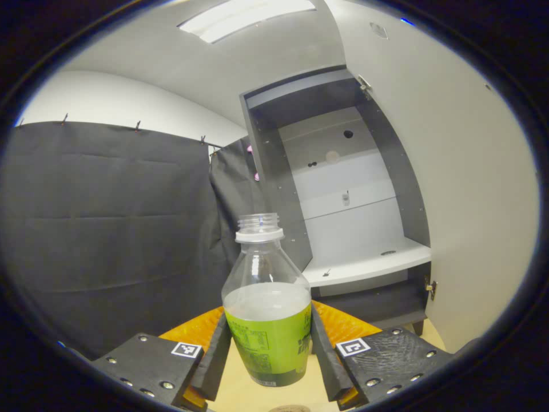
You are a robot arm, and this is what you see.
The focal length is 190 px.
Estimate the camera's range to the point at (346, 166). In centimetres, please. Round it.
roughly 69 cm

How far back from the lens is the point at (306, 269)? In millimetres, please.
roughly 555 mm

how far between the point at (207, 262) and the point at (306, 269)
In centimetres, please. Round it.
roughly 77 cm

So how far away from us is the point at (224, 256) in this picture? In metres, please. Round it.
roughly 1.16 m

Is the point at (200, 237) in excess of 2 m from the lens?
no

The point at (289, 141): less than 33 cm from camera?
no

